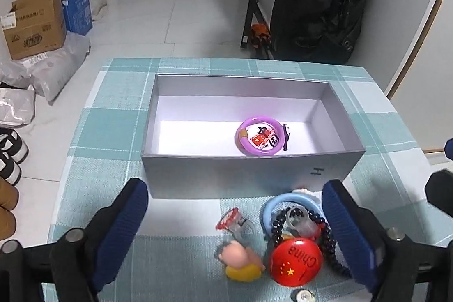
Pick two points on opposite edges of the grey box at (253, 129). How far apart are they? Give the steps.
True size ≈ 11.4 cm
Endpoints: (252, 196), (254, 77)
Size in pixels = √((254 − 252)² + (196 − 77)²) = 119 px
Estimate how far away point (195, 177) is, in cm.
18.7
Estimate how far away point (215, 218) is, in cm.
20.3
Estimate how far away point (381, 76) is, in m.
0.474
